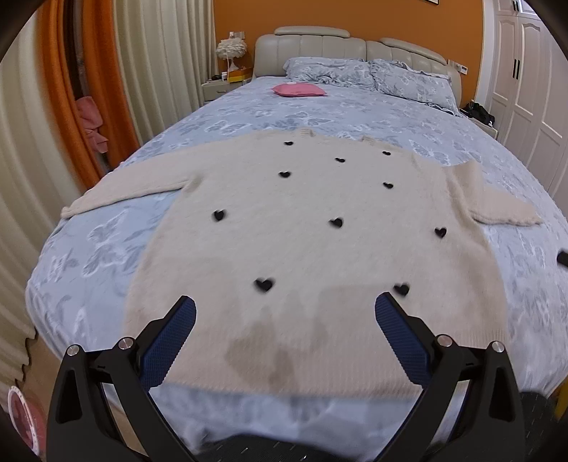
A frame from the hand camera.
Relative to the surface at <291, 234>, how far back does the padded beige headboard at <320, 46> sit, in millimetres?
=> Around 1024 mm.
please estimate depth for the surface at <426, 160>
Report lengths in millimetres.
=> Around 452 mm.
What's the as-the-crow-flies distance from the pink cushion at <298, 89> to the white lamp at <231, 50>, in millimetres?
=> Around 1265 mm.
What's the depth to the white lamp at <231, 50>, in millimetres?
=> Around 1489 mm.
